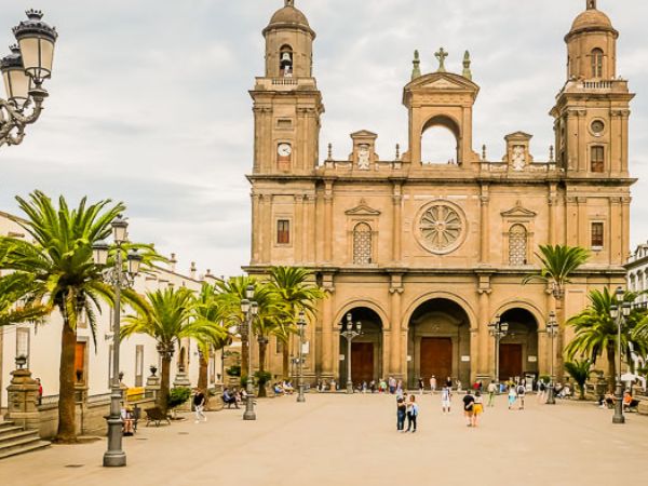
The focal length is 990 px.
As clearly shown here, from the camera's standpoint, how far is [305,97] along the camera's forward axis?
231 feet

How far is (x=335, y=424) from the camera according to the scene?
37218 mm

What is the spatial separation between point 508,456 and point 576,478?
4710mm

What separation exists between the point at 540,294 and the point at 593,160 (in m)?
10.3

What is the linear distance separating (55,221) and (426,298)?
44.2 metres

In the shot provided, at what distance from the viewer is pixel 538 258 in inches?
2779

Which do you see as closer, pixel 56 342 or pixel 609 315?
pixel 56 342

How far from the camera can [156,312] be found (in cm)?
4159

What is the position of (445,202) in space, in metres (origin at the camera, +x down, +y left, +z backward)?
(-2.90, -8.71, -71.22)

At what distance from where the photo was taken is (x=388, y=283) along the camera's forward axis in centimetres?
7055

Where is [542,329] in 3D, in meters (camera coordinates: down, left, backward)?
(6.07, -15.27, -69.33)

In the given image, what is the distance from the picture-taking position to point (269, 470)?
2286cm

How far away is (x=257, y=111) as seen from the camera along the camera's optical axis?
2784 inches

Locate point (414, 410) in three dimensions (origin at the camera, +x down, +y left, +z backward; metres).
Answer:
(5.68, -3.05, -33.58)

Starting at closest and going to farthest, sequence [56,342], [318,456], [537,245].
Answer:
[318,456] < [56,342] < [537,245]

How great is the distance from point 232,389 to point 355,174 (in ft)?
72.2

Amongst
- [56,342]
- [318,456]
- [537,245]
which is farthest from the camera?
[537,245]

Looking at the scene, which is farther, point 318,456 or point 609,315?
point 609,315

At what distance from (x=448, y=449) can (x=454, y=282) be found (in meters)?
43.2

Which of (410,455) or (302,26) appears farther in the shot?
(302,26)

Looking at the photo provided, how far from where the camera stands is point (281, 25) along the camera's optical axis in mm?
71448

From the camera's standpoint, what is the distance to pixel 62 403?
2946cm

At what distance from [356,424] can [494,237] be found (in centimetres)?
3601
